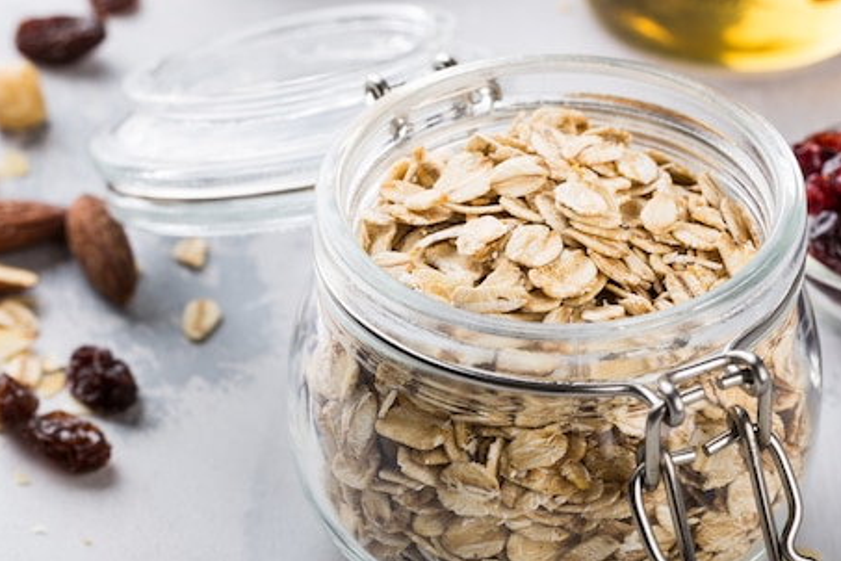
I'm curious how long the dark raisin seen at (58, 38) is.
A: 3.4 centimeters
B: 1.7 centimeters
Answer: B
Width of the dark raisin seen at (58, 38) please.
Answer: 0.9 centimeters
depth from camera for the dark raisin seen at (58, 38)
A: 69.1 centimeters
B: 45.9 centimeters
Answer: B
